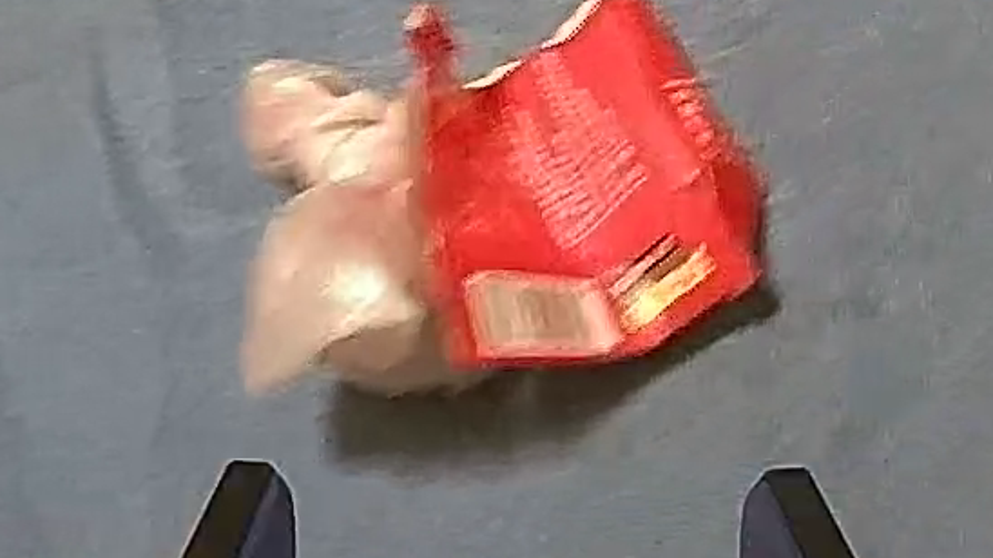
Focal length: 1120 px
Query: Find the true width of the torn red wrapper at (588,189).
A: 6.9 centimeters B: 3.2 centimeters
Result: A: 6.9 centimeters
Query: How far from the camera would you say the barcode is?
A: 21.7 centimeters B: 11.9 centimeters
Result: A: 21.7 centimeters
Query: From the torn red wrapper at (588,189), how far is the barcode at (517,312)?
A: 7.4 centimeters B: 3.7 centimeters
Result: B: 3.7 centimeters
